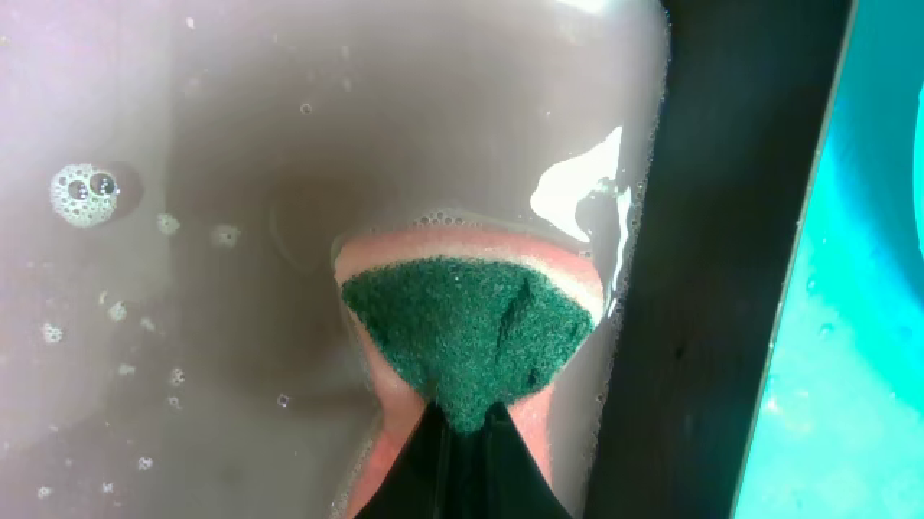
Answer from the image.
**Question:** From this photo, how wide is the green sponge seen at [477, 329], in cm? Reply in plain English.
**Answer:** About 3.8 cm across.

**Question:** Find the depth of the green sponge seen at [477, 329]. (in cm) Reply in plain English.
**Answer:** Close to 9.2 cm.

